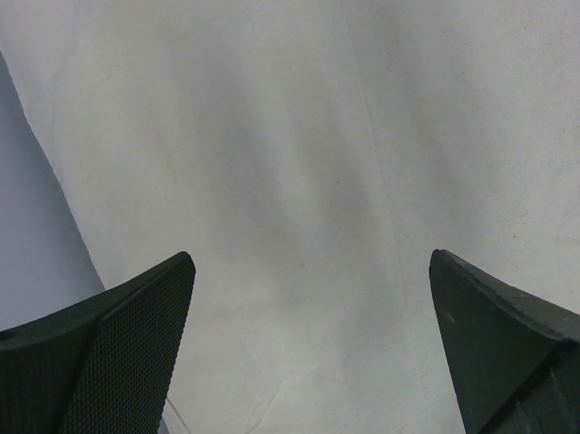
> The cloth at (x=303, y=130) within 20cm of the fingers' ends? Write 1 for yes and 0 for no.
1
